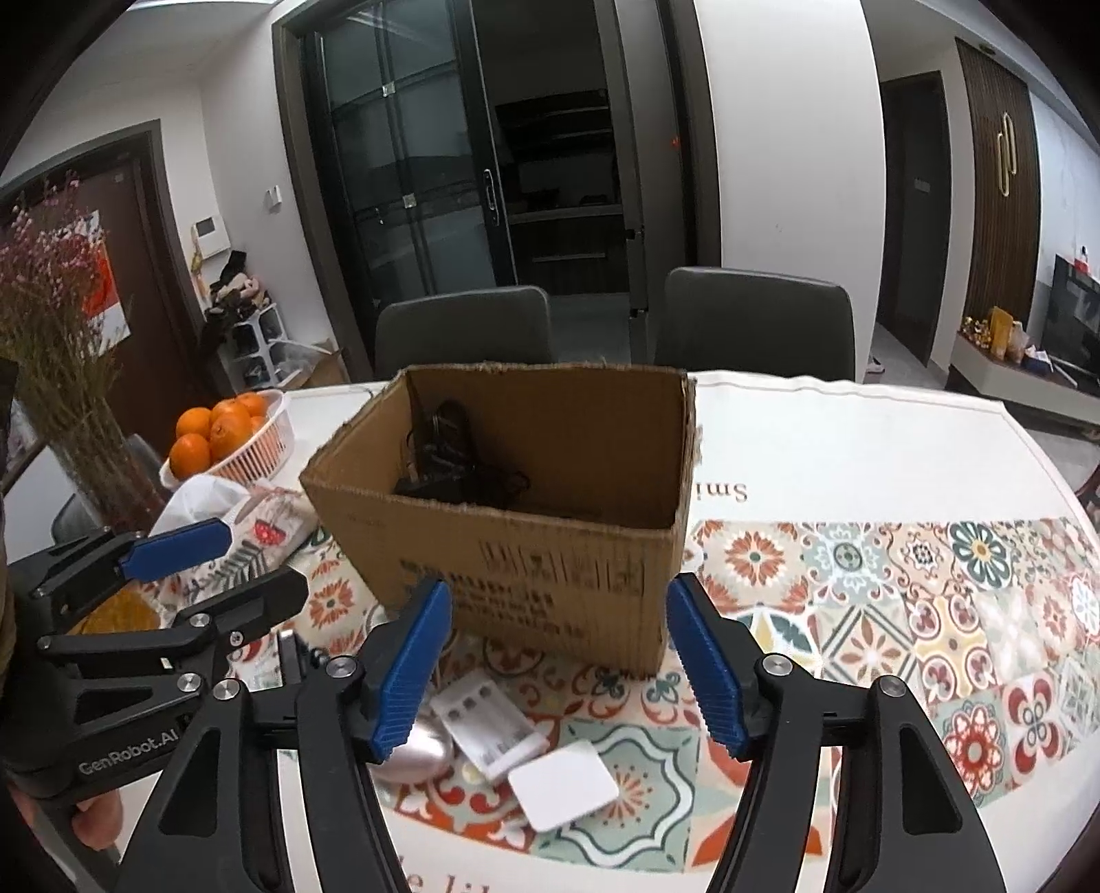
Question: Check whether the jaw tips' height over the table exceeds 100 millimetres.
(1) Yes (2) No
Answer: 1

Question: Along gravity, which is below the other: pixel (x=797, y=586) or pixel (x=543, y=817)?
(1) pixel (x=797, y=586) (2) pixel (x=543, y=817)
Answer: 1

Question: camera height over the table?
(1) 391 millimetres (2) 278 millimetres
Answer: 2

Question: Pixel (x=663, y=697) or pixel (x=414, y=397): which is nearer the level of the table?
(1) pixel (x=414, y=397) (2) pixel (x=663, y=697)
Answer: 2

